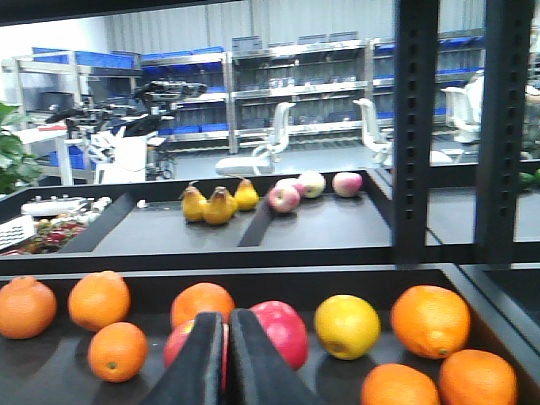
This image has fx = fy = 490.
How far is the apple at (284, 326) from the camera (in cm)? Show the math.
True size ≈ 8.5 cm
Edge pixels: (267, 301), (306, 359)
Size in the image = √((306 - 267)² + (359 - 301)²) = 70 px
Depth = focal length · true size / size in the image = 490 · 8.5 / 70 = 59.5 cm
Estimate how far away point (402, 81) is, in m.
0.717
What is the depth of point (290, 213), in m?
1.378
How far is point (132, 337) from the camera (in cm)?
64.7
